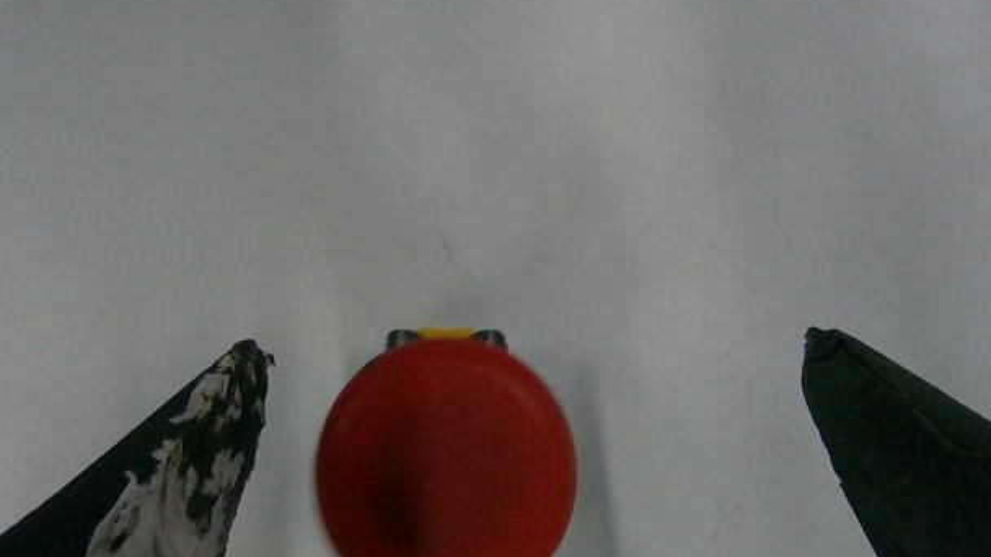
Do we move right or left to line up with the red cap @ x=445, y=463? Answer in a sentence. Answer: To center on the red cap @ x=445, y=463, the arm must translate left.
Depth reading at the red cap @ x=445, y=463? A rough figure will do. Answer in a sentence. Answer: In this image, the depth of the red cap @ x=445, y=463 is roughly 99mm.
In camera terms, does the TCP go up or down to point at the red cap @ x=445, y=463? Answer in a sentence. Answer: As shown by the wrist cam, the gripper reaches the red cap @ x=445, y=463 in aim by moving down.
